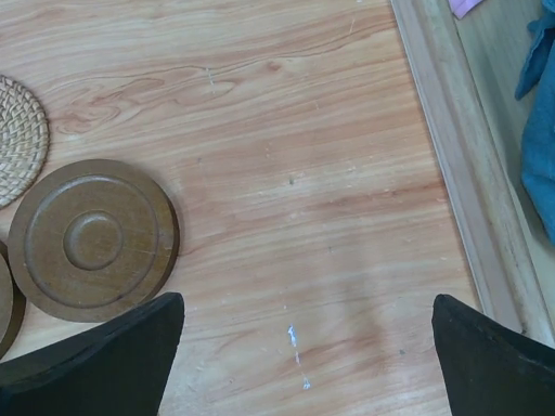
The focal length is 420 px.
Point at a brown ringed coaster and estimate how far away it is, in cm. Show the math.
Location: (92, 243)
Endpoints: (16, 280), (168, 199)
Size in pixels = sqrt((168 - 16)^2 + (280 - 199)^2) = 172 px
Real size: about 11.0 cm
Distance from the camera = focal length * real size / size in pixels = 420 * 11.0 / 172 = 26.9 cm
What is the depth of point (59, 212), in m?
0.280
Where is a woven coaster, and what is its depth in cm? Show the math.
Location: (13, 117)
Endpoints: (14, 81), (14, 199)
Size in pixels = 199 - 81 = 118 px
Real size: about 8.6 cm
Distance from the camera = focal length * real size / size in pixels = 420 * 8.6 / 118 = 30.6 cm
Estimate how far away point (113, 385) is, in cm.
10.1
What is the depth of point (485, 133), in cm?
24.0
